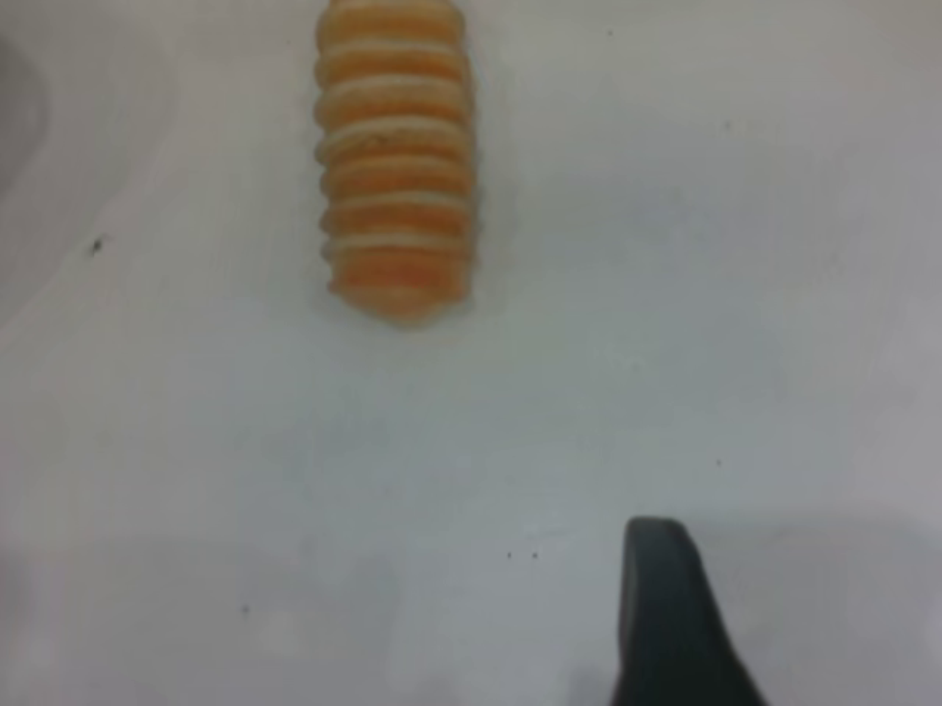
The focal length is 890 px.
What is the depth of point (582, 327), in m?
0.362
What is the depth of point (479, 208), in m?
0.380
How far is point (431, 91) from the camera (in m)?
0.354
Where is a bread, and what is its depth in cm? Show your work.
Location: (395, 162)
Endpoints: (320, 162), (476, 162)
Span in the image = 476 − 320 = 156 px
Physical span ≈ 6.2 cm
Depth = focal length × physical span / span in the image = 890 × 6.2 / 156 = 35.4 cm
